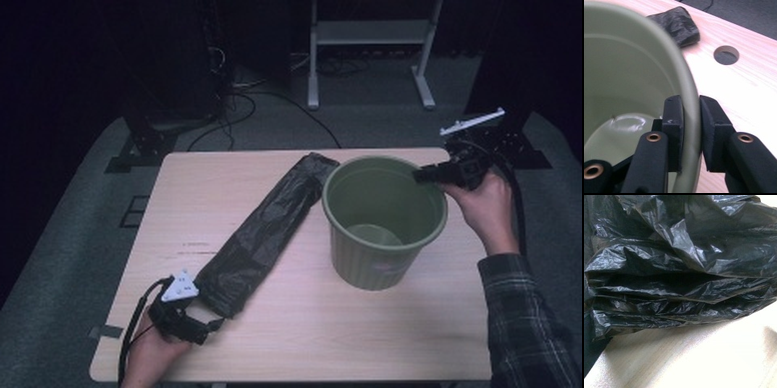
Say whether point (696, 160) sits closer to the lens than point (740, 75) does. Yes.
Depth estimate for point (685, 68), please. About 10.2 centimeters from the camera.
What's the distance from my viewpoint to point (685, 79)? Maybe 9.7 centimeters.
